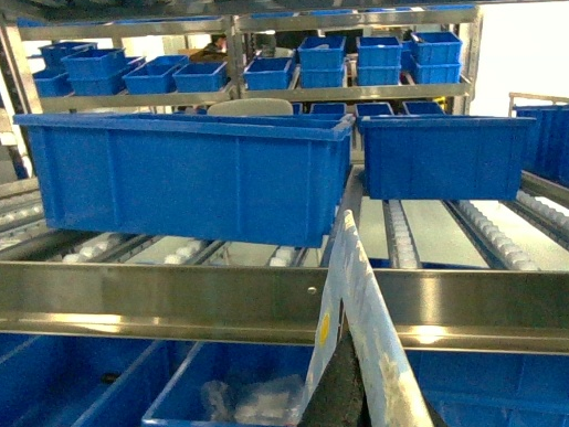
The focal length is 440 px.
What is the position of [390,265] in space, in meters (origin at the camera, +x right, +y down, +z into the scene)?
(0.152, 0.075, 0.620)

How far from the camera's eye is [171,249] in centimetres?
70.9

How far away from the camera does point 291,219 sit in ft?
2.104

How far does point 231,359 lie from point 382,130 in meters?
0.792

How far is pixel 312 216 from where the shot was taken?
634mm

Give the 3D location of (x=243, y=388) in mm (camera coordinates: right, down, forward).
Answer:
(-109, 476, 1180)

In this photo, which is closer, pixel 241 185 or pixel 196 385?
pixel 241 185

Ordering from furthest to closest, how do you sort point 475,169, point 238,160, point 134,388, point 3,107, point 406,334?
point 3,107 → point 134,388 → point 475,169 → point 238,160 → point 406,334

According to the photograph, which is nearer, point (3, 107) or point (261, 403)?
point (261, 403)

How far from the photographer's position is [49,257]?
0.738 metres

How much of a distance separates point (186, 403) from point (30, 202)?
65.9cm

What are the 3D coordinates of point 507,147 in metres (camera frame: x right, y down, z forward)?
(0.440, -0.131, 0.848)

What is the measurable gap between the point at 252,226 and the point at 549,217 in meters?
0.578

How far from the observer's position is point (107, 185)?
688mm

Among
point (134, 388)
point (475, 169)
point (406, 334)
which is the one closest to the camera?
point (406, 334)

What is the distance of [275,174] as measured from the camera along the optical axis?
622 millimetres

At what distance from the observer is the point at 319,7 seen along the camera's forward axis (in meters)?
1.168

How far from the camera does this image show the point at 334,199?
71.7 cm

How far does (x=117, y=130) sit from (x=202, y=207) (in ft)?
0.522

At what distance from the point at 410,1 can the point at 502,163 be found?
0.522 m

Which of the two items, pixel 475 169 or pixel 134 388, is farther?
pixel 134 388

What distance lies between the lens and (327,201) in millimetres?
640

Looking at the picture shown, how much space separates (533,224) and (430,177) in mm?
220
